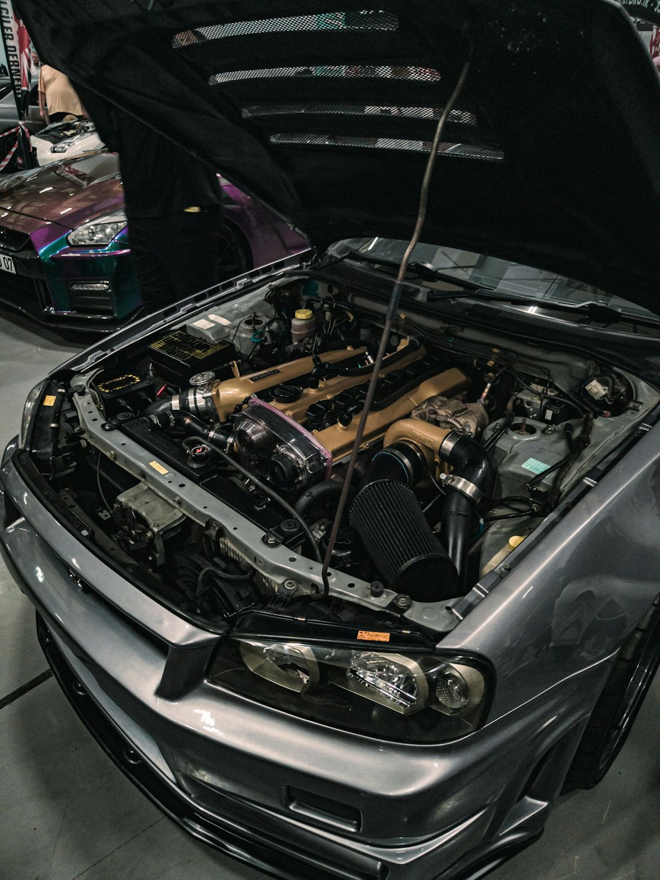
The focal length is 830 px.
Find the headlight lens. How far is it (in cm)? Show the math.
Pixel: (359, 686)
Endpoints: (214, 665), (486, 705)
Span in the image = sqrt((486 - 214)^2 + (705 - 665)^2) = 275 px
Physical span: about 38.7 cm
Depth = focal length * physical span / span in the image = 830 * 38.7 / 275 = 116.8 cm
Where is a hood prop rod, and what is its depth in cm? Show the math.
Pixel: (387, 322)
Endpoints: (326, 595), (471, 49)
Span in the image = sqrt((471 - 326)^2 + (595 - 49)^2) = 565 px
Physical span: about 77.1 cm
Depth = focal length * physical span / span in the image = 830 * 77.1 / 565 = 113.3 cm
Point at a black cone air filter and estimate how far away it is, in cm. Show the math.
Pixel: (402, 542)
Endpoints: (364, 486), (442, 599)
Span in the image = sqrt((442 - 364)^2 + (599 - 486)^2) = 137 px
Physical span: about 21.9 cm
Depth = focal length * physical span / span in the image = 830 * 21.9 / 137 = 132.7 cm
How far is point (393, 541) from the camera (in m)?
1.333
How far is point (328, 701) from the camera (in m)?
1.180
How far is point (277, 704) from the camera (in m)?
1.178
